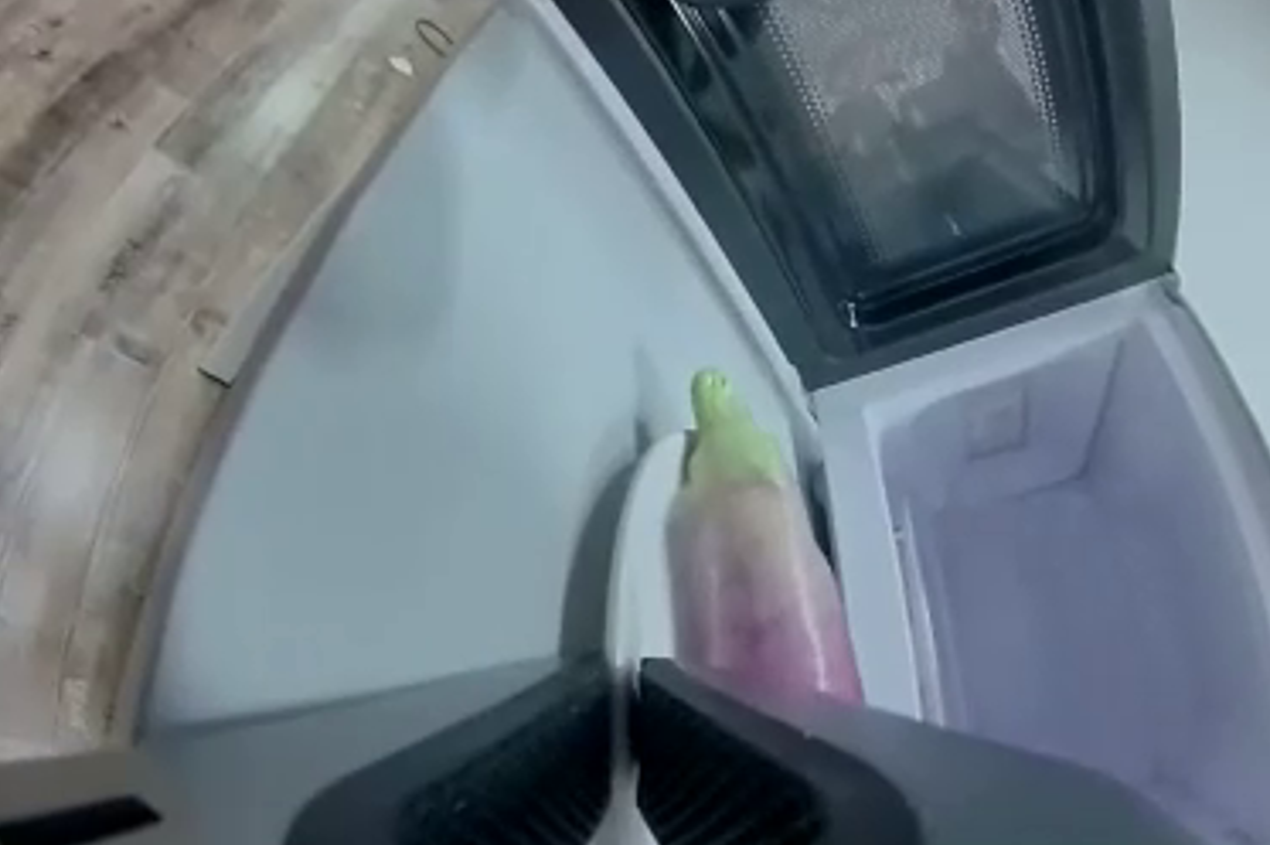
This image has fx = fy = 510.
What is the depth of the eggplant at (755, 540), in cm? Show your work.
True size ≈ 4.0 cm
Opposite edges: (669, 559), (812, 529)
Size in pixels = √((812 − 669)² + (559 − 529)²) = 146 px
Depth = focal length × true size / size in pixels = 510 × 4.0 / 146 = 14.0 cm
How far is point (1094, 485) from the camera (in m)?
0.379
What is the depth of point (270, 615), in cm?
6.5
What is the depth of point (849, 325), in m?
0.282
